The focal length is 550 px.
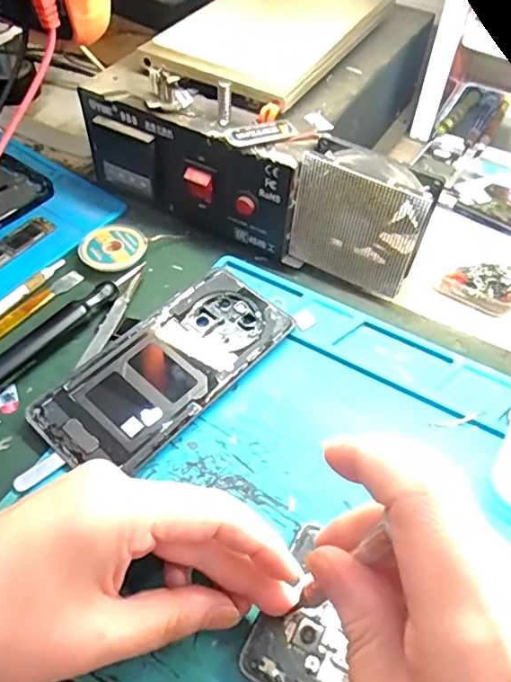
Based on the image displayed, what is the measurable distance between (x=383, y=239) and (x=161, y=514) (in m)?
0.215

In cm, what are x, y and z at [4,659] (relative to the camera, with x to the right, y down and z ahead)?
(-8.3, 10.6, 18.4)

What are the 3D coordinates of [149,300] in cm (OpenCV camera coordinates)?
(-7.1, -2.7, 36.6)

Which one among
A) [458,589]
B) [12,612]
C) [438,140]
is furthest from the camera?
[438,140]

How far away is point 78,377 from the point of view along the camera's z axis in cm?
31.6

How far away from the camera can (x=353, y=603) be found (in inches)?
6.27

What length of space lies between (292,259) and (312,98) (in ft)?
0.348

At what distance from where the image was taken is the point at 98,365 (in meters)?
0.322

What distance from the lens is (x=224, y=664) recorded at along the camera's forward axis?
237 mm

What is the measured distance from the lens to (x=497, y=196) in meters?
0.435

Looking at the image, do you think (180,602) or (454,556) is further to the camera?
(180,602)

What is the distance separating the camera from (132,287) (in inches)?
14.40

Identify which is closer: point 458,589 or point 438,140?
point 458,589

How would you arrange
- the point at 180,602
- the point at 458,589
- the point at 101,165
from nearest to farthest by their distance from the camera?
the point at 458,589 → the point at 180,602 → the point at 101,165

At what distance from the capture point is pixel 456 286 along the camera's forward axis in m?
0.380

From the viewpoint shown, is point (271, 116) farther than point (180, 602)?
Yes

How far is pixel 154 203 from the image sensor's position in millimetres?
399

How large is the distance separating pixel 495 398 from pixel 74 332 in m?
0.255

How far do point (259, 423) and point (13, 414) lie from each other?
140 millimetres

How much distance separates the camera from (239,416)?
31.1cm

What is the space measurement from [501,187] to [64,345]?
35.2 cm

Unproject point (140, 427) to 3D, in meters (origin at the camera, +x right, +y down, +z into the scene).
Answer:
(-0.063, 0.047, 0.302)

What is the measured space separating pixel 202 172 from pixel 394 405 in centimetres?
19.0
